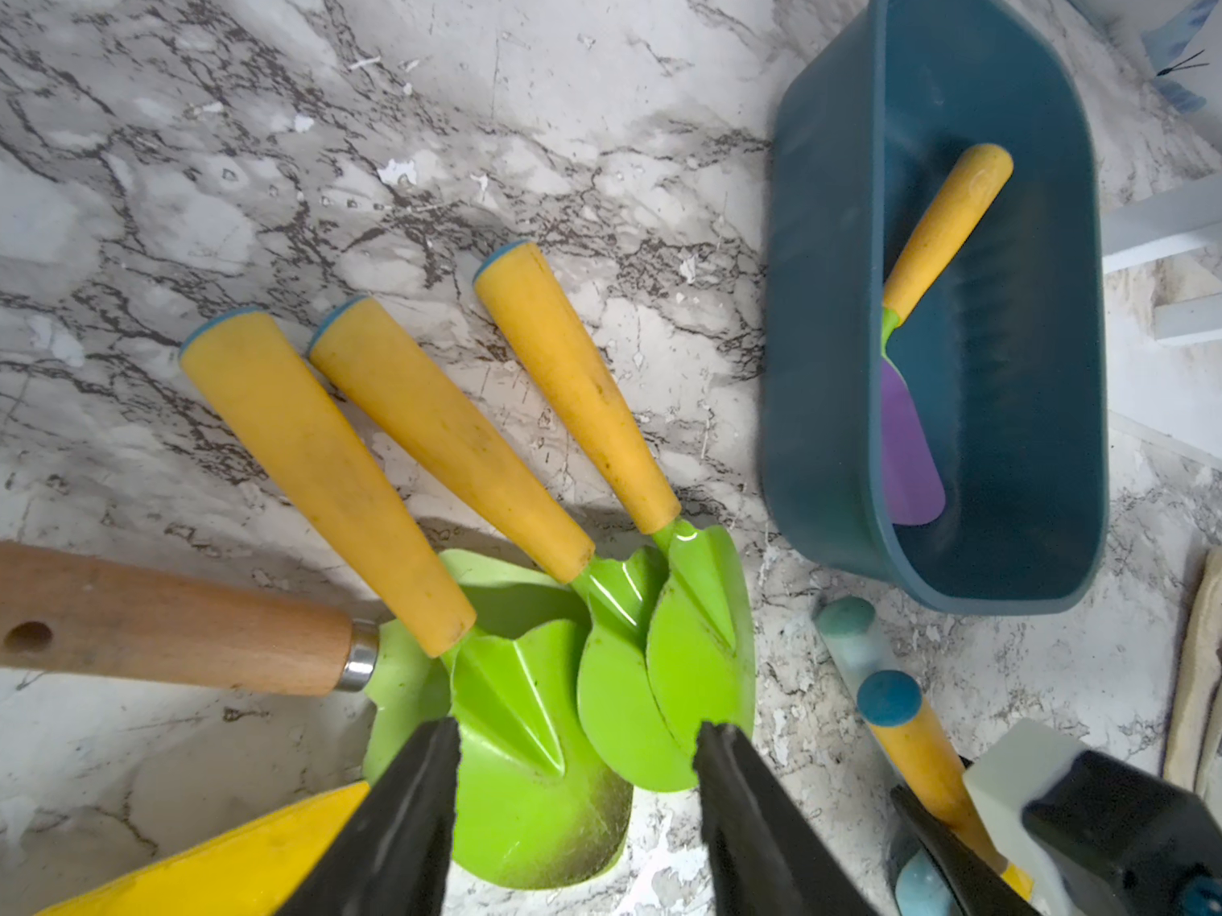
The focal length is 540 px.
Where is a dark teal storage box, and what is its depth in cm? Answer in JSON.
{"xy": [935, 76], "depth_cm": 26.5}
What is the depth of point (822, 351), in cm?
20.4
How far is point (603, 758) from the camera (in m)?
0.17
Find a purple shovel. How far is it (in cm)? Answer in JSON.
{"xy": [914, 488], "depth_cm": 26.5}
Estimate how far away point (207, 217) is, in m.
0.16
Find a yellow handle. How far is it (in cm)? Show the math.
Location: (517, 286)
Endpoints: (498, 256), (670, 522)
Apparent span = sqrt((670 - 498)^2 + (522 - 256)^2) = 317 px
True span ≈ 10.0 cm
Distance = focal length * true span / apparent span = 540 * 10.0 / 317 = 17.0 cm
